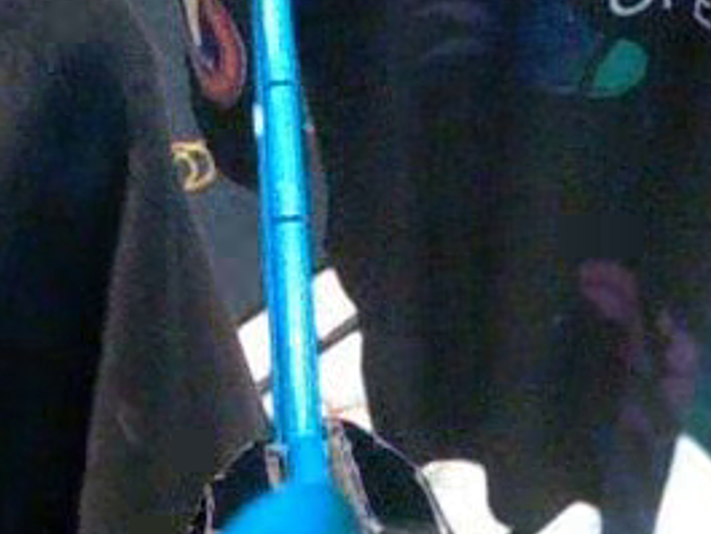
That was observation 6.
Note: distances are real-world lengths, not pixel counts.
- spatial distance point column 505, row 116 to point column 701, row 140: 81 millimetres.
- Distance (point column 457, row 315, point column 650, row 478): 137 millimetres.
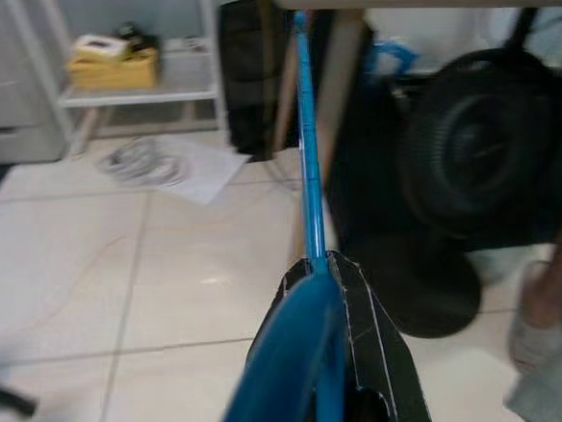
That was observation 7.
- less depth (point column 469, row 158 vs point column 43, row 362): Point column 469, row 158.
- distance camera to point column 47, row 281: 991 millimetres.
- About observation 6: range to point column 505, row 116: 489 millimetres.
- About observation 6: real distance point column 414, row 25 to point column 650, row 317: 183 millimetres.
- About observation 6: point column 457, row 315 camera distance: 592 millimetres.
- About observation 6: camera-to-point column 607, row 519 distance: 656 millimetres.
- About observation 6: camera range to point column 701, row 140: 458 millimetres.
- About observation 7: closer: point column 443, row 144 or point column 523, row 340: Point column 443, row 144.
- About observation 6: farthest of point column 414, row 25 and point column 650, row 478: Point column 650, row 478.
